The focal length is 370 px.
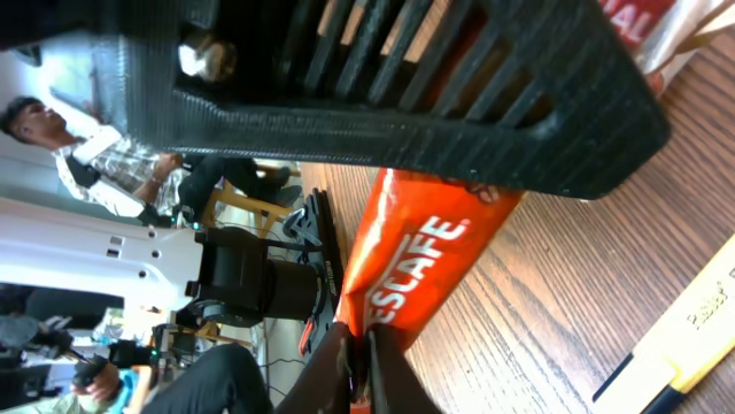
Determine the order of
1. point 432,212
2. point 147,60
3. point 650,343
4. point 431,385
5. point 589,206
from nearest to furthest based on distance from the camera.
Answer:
point 147,60, point 432,212, point 650,343, point 589,206, point 431,385

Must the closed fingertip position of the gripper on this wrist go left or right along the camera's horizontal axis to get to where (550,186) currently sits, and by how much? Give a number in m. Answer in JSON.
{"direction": "right", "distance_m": 0.030}

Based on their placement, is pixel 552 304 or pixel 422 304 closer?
pixel 422 304

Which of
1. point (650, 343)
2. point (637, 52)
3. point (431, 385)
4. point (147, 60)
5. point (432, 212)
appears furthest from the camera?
point (431, 385)

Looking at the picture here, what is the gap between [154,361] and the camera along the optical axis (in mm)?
1248

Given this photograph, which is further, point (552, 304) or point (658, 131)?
point (552, 304)

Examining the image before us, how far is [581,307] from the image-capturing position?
21.9 cm

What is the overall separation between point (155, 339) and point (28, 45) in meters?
1.501

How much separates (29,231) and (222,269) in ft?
0.450

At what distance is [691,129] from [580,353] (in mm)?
136

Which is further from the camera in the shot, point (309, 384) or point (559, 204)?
point (559, 204)

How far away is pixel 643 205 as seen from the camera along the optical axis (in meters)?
0.205

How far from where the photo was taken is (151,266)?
0.298 m

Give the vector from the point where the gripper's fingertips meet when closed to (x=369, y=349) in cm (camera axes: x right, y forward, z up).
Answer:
(0.1, -0.9, 0.2)

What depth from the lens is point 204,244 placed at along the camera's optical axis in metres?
0.333

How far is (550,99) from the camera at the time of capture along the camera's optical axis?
0.177ft

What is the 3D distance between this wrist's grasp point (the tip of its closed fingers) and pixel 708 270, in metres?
0.172

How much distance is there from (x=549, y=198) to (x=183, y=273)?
11.47 inches

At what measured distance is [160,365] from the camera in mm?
1256

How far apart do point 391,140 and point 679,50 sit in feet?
0.735

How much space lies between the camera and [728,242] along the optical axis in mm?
164

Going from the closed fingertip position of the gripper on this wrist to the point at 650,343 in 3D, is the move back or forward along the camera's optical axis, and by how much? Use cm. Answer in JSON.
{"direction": "forward", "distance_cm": 8.2}

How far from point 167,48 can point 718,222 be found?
23.7 centimetres

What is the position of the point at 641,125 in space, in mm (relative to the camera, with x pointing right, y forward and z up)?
(39, 52, 11)

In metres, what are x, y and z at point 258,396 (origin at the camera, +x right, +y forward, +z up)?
(-0.298, 1.047, -0.540)

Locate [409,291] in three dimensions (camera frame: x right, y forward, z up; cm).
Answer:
(1.0, 8.4, -1.9)

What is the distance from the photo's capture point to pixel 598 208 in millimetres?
224
